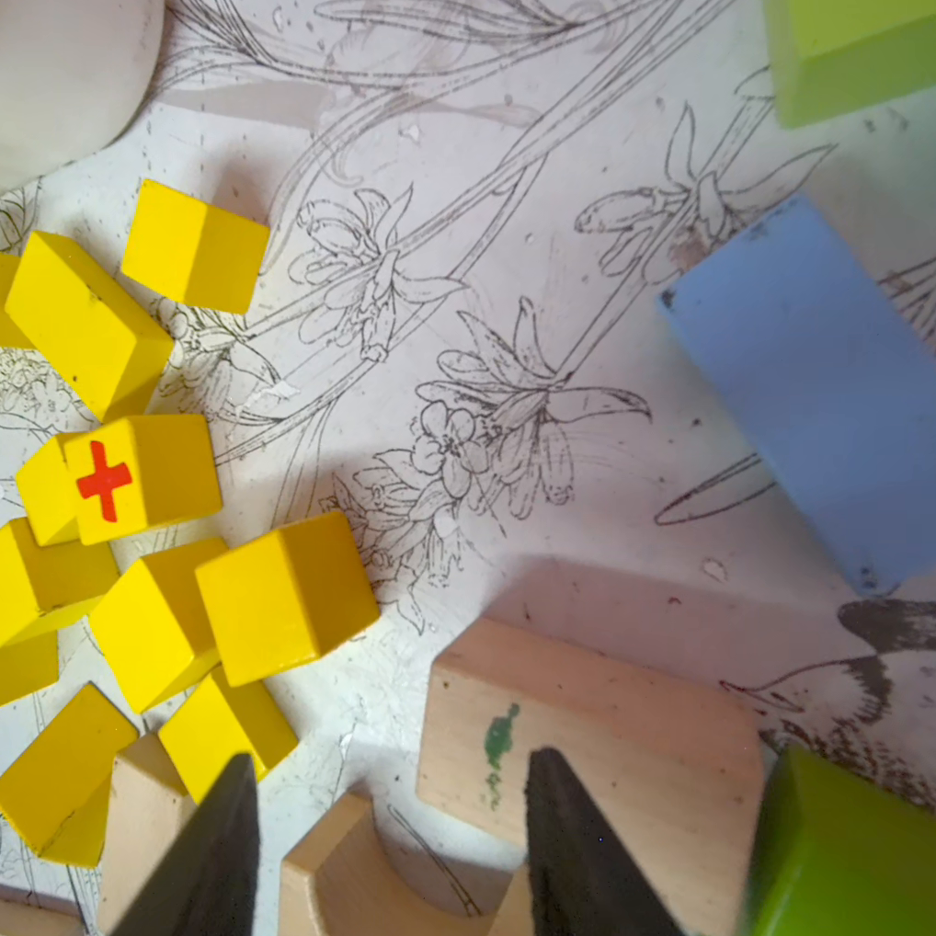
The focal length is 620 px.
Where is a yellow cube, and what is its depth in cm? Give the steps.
Location: (287, 591)
Opposite edges: (212, 624), (364, 570)
Apparent size = √((364 - 212)² + (624 - 570)²) = 161 px
Physical size ≈ 4.0 cm
Depth = focal length · physical size / apparent size = 620 · 4.0 / 161 = 15.4 cm
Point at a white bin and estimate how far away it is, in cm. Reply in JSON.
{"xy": [17, 85], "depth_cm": 16.2}
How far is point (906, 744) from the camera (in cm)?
11.5
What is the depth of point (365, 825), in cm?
16.3
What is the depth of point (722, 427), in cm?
12.7
